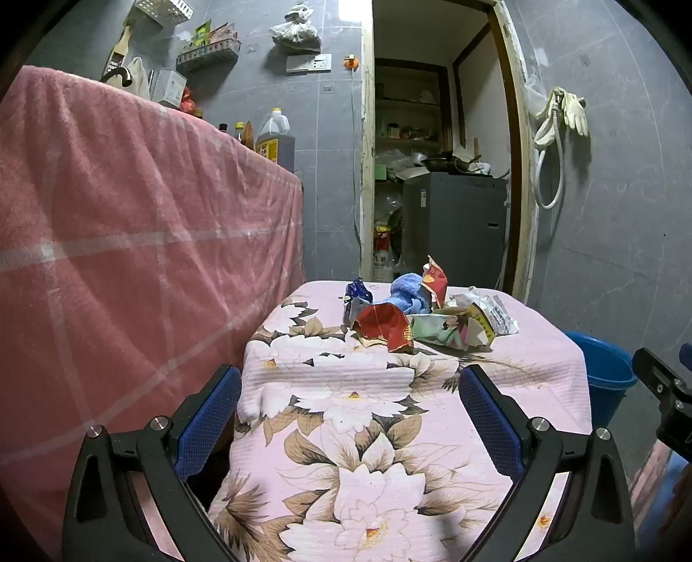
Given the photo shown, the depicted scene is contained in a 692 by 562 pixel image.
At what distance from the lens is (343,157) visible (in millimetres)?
850

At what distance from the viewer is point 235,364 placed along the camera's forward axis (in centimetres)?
29.3

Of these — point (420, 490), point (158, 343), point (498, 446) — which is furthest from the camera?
point (158, 343)

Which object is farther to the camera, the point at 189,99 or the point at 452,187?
the point at 452,187

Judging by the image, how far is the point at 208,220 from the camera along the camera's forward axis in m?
0.241

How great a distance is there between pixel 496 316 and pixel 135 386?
1.277 ft

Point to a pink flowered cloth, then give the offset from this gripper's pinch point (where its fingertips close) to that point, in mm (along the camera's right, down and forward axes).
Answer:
(346, 432), offset (-1, 73, 52)

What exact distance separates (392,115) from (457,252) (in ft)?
4.769

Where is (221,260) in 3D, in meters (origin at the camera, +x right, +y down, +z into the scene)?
(-0.143, -0.035, 0.277)

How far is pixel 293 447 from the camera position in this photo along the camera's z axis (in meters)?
0.165

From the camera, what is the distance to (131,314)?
5.38 inches

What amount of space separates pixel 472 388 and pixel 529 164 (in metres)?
1.183

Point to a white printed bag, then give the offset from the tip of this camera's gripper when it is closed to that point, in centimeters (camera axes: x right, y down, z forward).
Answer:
(498,314), offset (20.0, -0.5, 18.2)

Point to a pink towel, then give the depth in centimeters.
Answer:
(130, 260), 13.4 centimeters

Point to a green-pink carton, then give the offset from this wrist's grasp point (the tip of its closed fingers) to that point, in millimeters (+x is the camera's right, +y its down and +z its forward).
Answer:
(450, 331), offset (111, 8, 138)

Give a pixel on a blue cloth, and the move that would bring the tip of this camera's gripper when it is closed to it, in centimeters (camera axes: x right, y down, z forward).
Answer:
(407, 292), offset (7.9, -3.4, 21.6)

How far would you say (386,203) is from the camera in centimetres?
203.0

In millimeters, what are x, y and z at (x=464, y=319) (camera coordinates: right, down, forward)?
(120, 29, 255)

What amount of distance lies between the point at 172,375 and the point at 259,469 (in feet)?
0.349

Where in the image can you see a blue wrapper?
(358, 294)

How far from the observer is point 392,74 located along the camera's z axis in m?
1.766

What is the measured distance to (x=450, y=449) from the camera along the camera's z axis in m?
0.161

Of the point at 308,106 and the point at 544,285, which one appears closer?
the point at 308,106
